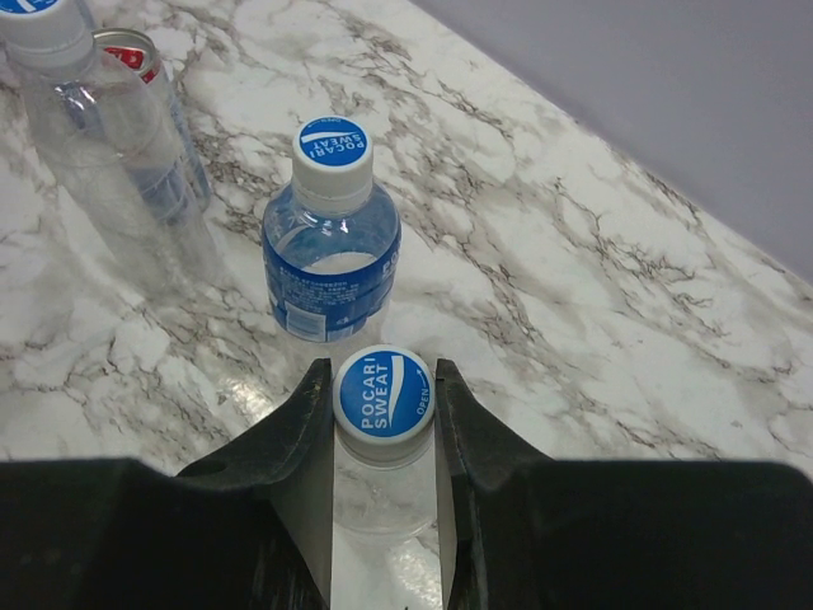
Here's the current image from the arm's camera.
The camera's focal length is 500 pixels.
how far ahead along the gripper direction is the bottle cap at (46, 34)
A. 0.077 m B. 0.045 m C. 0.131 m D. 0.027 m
C
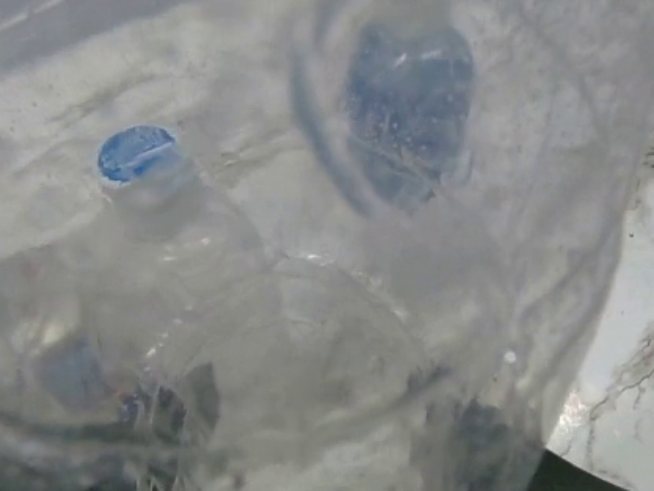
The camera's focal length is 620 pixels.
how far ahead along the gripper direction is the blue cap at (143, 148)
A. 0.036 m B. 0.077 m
B
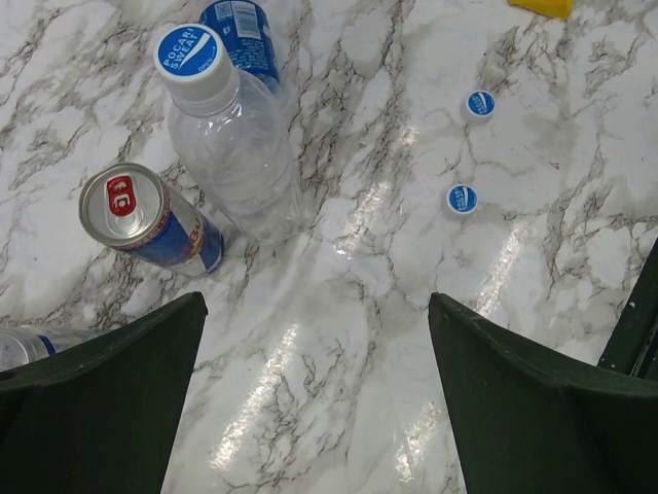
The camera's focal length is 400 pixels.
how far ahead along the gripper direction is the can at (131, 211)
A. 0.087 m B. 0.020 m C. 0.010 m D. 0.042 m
A
